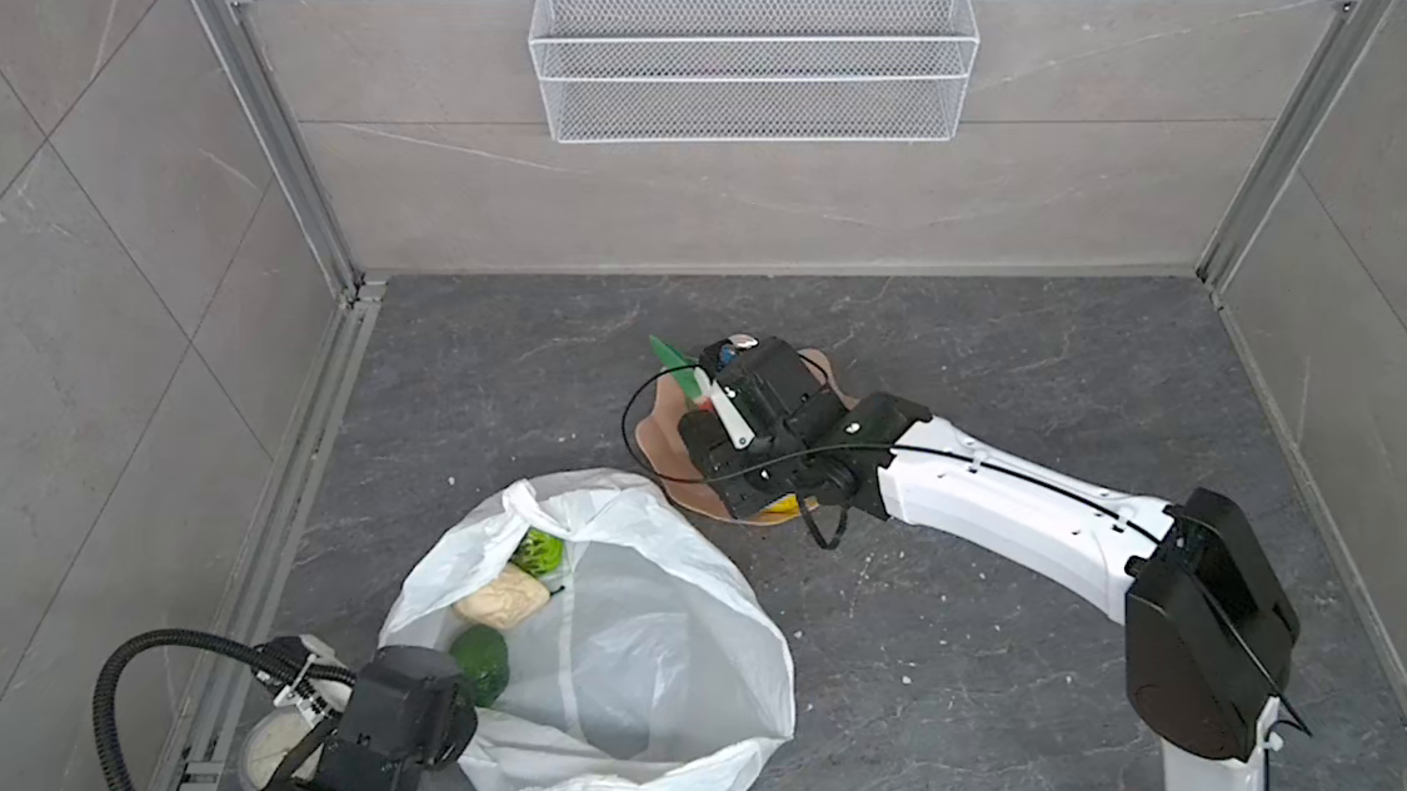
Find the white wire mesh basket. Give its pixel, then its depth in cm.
(776, 70), 89.8 cm
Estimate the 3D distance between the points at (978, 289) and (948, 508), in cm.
67.4
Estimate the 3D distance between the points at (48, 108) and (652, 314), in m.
0.647
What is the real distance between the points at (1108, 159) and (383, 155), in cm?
89.3
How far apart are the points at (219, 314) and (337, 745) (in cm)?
58.9
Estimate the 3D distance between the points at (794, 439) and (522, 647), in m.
0.420
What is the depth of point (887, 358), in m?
1.143
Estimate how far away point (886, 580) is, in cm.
94.9
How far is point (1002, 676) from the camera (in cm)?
88.9
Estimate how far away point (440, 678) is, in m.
0.570
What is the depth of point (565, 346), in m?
1.163
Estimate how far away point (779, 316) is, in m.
1.189
